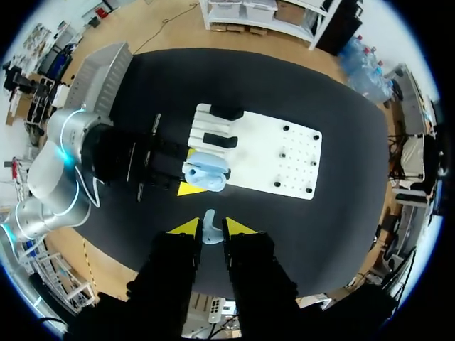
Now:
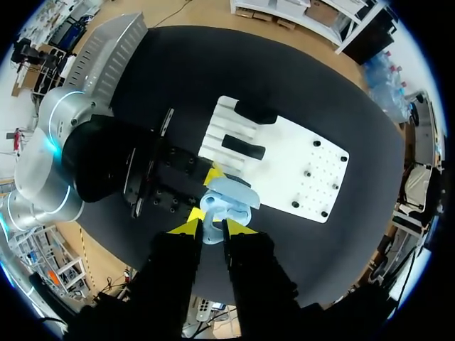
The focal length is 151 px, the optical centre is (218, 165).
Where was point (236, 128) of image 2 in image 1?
[213, 127]
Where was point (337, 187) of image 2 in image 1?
[315, 164]
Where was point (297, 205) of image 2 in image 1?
[279, 184]
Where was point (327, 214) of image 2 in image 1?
[312, 190]
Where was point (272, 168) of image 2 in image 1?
[250, 155]
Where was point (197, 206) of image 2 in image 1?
[184, 180]
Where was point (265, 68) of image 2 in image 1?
[233, 75]
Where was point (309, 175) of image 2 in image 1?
[284, 155]
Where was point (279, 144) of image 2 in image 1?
[251, 134]
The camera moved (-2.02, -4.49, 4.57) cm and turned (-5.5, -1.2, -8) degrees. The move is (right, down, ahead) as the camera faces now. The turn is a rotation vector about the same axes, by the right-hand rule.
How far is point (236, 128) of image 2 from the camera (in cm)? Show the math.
In image 1: (213, 127)
Lens distortion: small
With the camera's turn undone = (213, 127) rotated by (5.5, 1.2, 8) degrees = (223, 111)
Shift in y = 111 − 128 = -17 px
Pixels from centre = 111 − 165 = -54 px
Depth = (focal length × move down − pixels from centre × move ahead) / shift = (151 × (-4.49) − (-54) × 4.57) / (-17) = (-677.99 − (-246.78)) / (-17) = -431.21 / (-17) = 25.4 cm
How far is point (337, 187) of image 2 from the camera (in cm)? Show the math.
In image 1: (315, 164)
Lens distortion: too large to triangulate
Depth by eye ≈ 22.9 cm
